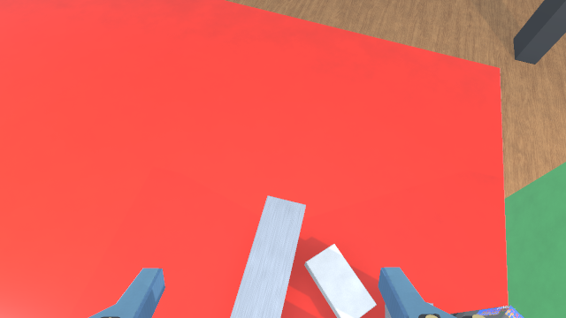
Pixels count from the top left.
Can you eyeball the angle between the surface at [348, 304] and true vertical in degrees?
90 degrees
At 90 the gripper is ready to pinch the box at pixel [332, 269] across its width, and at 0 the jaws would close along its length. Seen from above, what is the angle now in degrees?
59 degrees
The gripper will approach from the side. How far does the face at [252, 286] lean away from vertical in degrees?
90 degrees
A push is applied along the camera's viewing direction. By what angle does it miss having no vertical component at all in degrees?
59 degrees
